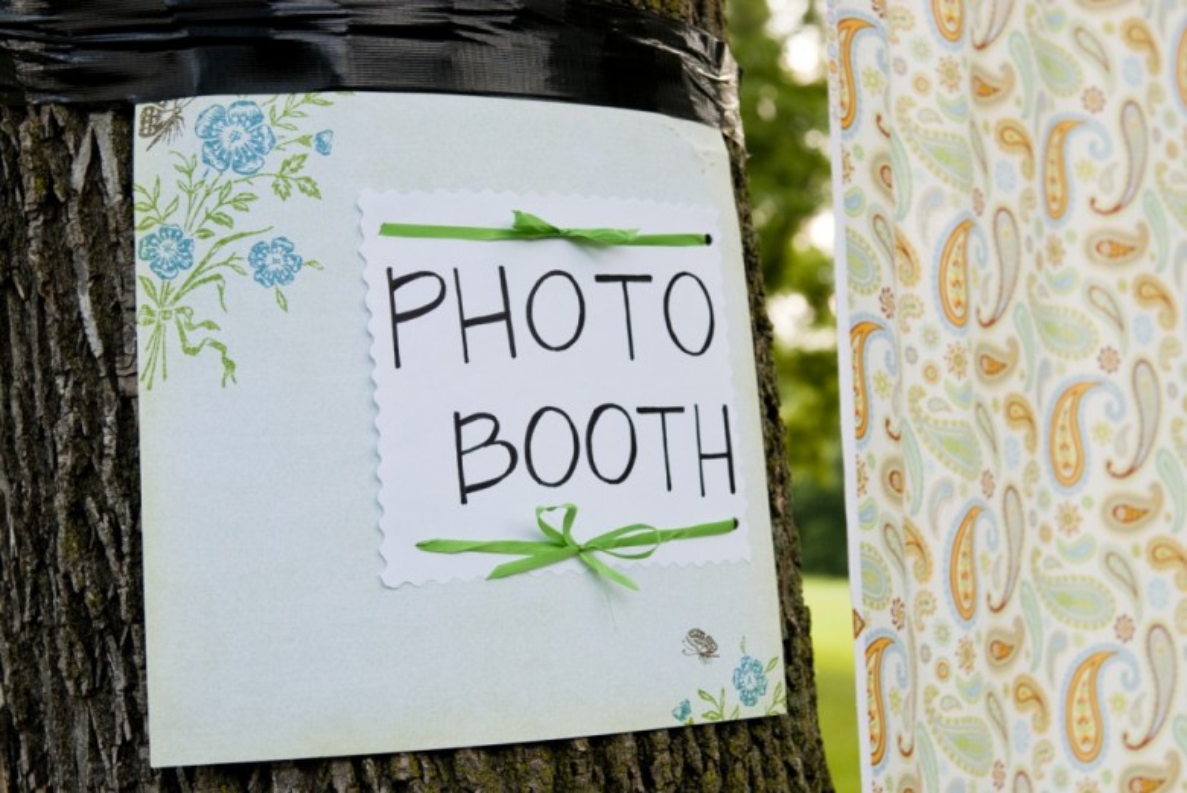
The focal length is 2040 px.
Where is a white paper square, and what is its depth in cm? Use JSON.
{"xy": [314, 442], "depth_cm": 95.3}
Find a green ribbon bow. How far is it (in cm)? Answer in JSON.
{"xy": [544, 232], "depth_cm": 99.0}
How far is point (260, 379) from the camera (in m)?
0.955
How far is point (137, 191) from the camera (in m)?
0.977
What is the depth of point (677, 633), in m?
1.003
